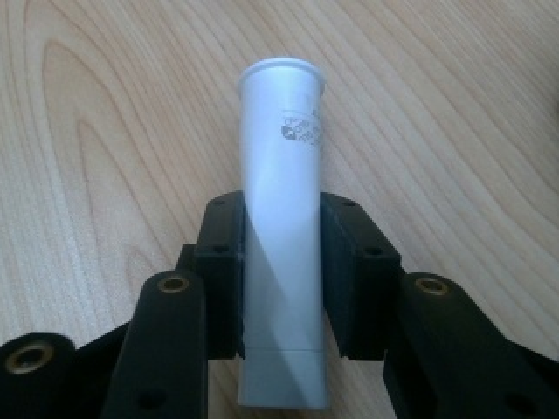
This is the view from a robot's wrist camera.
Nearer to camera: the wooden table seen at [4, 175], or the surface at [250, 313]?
the surface at [250, 313]
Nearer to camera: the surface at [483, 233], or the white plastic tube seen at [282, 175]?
the white plastic tube seen at [282, 175]
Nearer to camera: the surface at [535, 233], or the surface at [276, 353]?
the surface at [276, 353]
